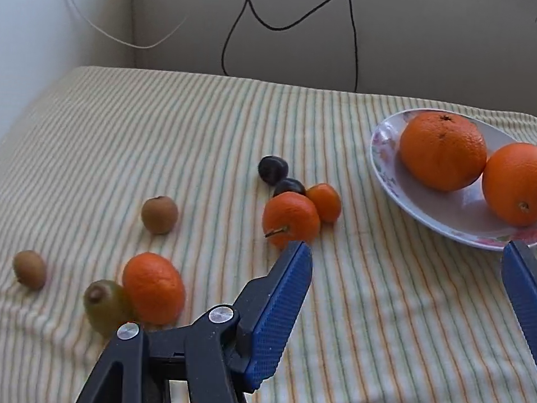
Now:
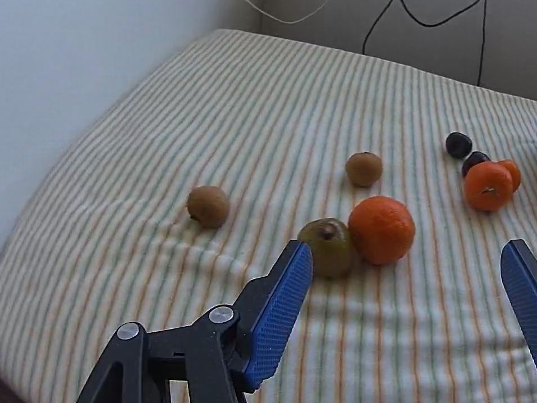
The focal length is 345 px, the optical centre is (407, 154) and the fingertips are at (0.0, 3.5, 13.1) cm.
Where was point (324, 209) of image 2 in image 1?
[119, 265]
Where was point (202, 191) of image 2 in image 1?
[21, 256]
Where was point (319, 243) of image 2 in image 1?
[90, 307]
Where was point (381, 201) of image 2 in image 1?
[144, 259]
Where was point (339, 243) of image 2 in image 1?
[109, 306]
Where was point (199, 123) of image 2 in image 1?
[38, 179]
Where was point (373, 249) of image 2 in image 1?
[140, 311]
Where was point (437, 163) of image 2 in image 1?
[246, 196]
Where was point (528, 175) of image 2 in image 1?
[364, 195]
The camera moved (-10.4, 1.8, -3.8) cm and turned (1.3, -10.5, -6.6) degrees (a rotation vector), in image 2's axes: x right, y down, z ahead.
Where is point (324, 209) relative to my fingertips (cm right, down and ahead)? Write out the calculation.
In image 1: (119, 265)
Lens distortion: too large to triangulate
Estimated depth ≈ 22.1 cm
Right of the camera ≈ -5.5 cm
Down from the camera ≈ 3.6 cm
Offset = (right, down, depth) - fingertips = (-5.5, 3.6, 22.1) - (0.0, 3.5, 13.1) = (-5.5, 0.1, 9.0) cm
Between the fingers? no
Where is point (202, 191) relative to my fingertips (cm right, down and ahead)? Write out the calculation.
In image 1: (21, 256)
Lens distortion: too large to triangulate
Estimated depth ≈ 17.7 cm
Right of the camera ≈ -12.1 cm
Down from the camera ≈ 2.2 cm
Offset = (right, down, depth) - fingertips = (-12.1, 2.2, 17.7) - (0.0, 3.5, 13.1) = (-12.1, -1.3, 4.6) cm
Between the fingers? no
